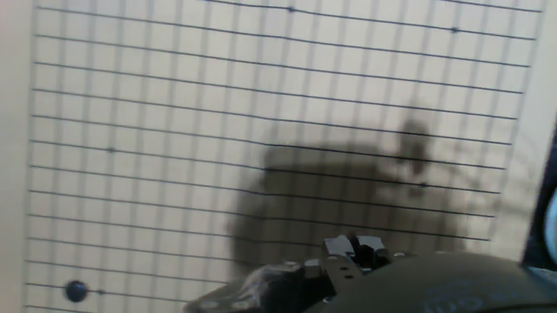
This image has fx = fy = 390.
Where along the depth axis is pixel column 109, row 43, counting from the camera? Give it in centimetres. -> Close to 33.4 centimetres.
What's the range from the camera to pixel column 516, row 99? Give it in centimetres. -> It's about 34.6 centimetres away.
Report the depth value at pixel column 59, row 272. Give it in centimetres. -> Pixel column 59, row 272 sits about 36.8 centimetres away.
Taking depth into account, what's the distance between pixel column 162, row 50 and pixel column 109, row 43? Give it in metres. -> My estimate is 0.045 metres.
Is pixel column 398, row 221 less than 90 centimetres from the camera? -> Yes
